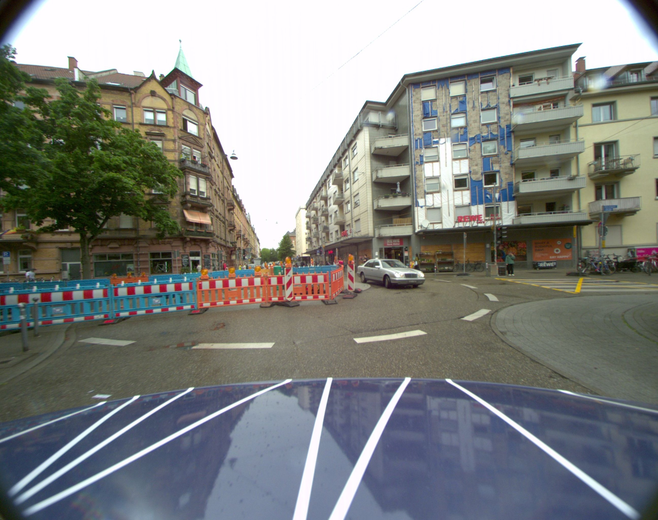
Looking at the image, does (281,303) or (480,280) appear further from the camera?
(480,280)

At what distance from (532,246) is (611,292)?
38.9ft

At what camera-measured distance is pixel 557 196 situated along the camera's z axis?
63.1ft

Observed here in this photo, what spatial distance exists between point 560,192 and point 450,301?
61.5ft

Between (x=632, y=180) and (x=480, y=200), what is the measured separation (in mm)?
10887

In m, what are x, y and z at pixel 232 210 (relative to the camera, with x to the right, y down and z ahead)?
(-16.78, -8.99, 39.59)

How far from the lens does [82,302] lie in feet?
20.8

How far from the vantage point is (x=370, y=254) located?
23.5 meters

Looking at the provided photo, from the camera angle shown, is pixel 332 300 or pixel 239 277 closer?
pixel 332 300

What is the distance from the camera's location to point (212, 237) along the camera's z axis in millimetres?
25157

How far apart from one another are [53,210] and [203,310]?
1861 cm

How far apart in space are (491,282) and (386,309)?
9.62 metres

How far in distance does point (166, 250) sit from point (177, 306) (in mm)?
17660

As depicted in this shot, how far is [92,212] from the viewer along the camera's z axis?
52.5ft

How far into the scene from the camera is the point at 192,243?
2412 centimetres

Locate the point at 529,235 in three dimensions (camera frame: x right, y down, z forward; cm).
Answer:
(1668, -224, 1932)

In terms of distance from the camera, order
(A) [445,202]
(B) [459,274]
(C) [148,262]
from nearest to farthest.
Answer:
1. (B) [459,274]
2. (A) [445,202]
3. (C) [148,262]

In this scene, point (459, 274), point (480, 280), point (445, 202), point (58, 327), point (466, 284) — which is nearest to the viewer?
point (58, 327)

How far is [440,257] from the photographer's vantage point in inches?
810

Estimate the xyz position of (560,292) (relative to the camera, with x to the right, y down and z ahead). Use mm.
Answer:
(9374, 1220, 9419)

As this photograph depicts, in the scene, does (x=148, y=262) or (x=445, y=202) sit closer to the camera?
(x=445, y=202)

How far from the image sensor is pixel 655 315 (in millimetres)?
5594

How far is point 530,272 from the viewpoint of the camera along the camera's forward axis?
58.7 ft
